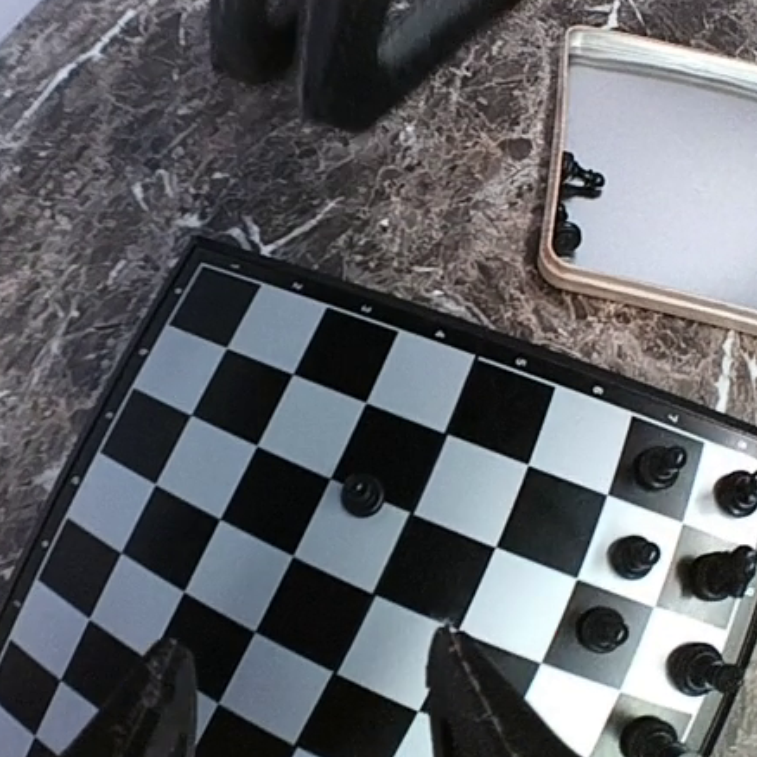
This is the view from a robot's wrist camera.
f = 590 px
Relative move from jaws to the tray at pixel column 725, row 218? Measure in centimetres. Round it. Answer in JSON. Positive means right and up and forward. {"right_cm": 20, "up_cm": 5, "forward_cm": 17}
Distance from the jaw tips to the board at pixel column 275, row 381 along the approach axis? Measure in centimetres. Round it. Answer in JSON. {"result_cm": 15}
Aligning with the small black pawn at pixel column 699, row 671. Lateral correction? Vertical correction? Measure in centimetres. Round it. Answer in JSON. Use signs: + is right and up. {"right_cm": 13, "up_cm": -7}
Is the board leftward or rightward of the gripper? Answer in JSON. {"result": "left"}
